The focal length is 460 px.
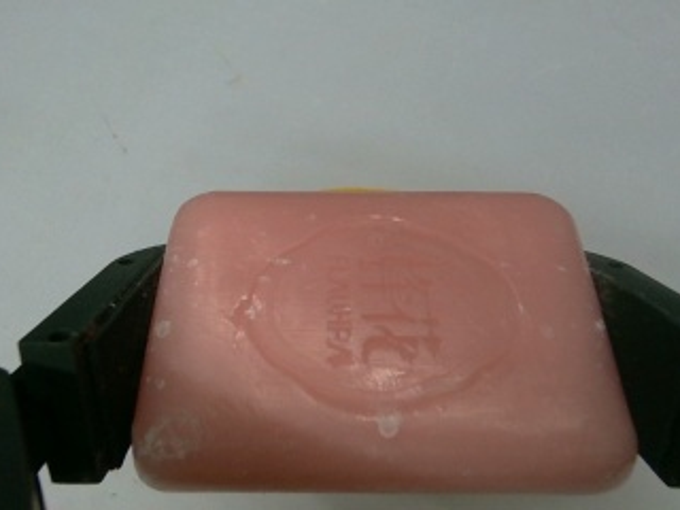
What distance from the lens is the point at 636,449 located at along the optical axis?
0.071m

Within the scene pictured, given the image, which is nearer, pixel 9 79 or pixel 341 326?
pixel 341 326

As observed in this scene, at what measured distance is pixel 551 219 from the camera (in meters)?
0.085

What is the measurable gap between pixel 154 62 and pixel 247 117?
0.082 meters

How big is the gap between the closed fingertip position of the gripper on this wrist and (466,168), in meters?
0.116

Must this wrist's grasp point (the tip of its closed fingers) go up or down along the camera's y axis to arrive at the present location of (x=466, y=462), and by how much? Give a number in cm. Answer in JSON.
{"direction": "down", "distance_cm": 2.3}

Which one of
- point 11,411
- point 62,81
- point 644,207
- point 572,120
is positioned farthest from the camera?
point 62,81

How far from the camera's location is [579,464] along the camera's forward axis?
0.220 feet

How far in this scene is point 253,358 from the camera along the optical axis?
2.80 inches

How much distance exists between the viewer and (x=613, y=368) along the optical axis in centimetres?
7.6

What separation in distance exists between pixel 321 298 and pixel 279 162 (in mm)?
161

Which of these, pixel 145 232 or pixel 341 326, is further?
pixel 145 232

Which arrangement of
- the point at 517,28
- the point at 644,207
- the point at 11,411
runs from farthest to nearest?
the point at 517,28 > the point at 644,207 > the point at 11,411

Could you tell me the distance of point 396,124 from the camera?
223 mm

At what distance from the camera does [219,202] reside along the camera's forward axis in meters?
0.085

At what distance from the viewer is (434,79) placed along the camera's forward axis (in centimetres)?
23.0

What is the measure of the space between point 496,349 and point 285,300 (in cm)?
3.4

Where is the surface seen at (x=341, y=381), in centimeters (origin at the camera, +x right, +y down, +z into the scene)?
(0.0, 1.9, 6.9)

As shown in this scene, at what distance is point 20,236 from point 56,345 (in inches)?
8.58

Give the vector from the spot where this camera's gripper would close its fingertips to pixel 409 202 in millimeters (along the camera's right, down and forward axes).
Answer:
(8, -16, -28)

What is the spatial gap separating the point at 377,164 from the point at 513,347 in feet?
0.504

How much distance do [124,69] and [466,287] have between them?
27.4 centimetres

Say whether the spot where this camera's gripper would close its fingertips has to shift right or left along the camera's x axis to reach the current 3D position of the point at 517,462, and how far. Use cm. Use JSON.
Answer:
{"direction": "right", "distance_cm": 2.0}

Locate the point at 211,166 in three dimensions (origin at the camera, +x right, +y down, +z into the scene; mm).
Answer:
(-65, -45, 231)

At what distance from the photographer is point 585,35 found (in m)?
0.225

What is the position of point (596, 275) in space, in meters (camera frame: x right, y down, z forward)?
(0.046, 0.004, 0.084)

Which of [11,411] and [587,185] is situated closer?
[11,411]
